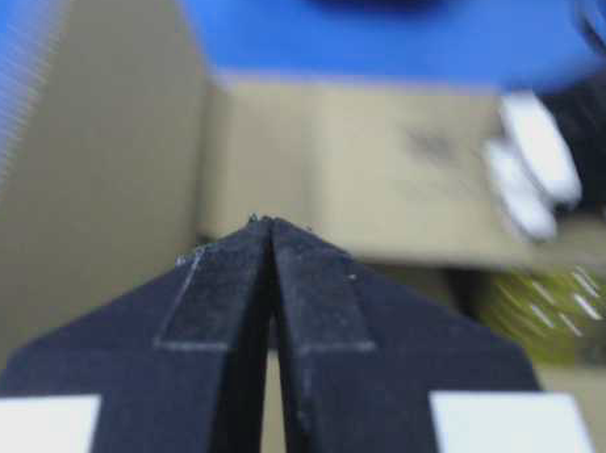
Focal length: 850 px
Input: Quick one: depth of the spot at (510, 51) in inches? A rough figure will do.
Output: Depth: 25 inches.
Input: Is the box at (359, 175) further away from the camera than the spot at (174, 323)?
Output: yes
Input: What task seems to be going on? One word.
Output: Packing
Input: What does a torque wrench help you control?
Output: How tightly a bolt is turned
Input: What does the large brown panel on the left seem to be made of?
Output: It seems to be made of cardboard.
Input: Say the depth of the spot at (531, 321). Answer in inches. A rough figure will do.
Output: 13 inches from the camera.
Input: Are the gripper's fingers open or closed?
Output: The gripper's fingers look closed, with their tips together.
